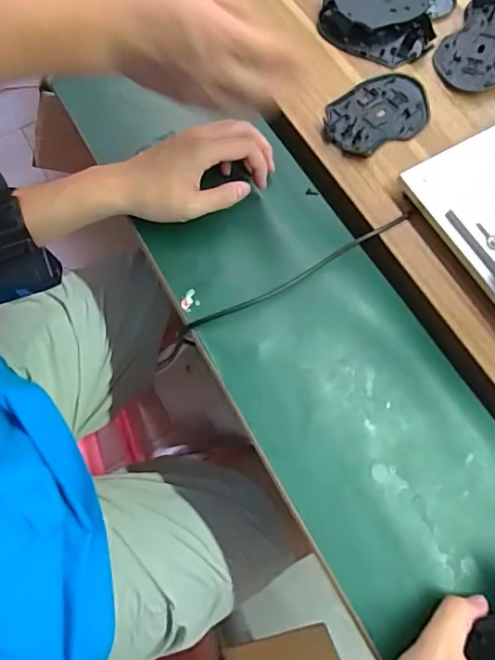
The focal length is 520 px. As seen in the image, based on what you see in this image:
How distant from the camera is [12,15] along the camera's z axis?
0.279m

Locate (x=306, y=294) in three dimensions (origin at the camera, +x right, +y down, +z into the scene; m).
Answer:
(0.050, -0.035, 0.466)

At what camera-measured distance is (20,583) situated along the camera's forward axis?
1.580ft

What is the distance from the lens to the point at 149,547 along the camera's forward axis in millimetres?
559

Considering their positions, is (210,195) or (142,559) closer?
(210,195)

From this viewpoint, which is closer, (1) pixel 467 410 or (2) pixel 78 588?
(1) pixel 467 410

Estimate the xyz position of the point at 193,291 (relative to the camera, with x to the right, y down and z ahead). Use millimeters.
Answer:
(-50, -37, 461)

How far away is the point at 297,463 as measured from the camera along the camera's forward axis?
1.457ft

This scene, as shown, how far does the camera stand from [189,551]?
56.2 centimetres

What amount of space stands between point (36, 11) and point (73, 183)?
162 millimetres

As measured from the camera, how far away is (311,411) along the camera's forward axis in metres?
0.453

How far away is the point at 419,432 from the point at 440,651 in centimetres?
14.3

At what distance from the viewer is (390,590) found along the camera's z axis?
426 millimetres

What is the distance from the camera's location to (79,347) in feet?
1.926

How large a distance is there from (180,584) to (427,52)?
588 mm

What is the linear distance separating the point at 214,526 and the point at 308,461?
0.187 m

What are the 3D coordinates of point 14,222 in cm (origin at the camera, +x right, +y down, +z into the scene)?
(-20.3, -9.3, 42.1)

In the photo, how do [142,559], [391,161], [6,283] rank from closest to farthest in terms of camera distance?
[6,283]
[391,161]
[142,559]

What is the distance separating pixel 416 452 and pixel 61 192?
1.205ft

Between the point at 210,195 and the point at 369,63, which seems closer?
the point at 210,195

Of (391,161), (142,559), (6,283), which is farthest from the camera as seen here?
(142,559)

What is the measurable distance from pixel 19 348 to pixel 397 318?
387 mm

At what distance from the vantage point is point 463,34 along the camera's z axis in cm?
52.1
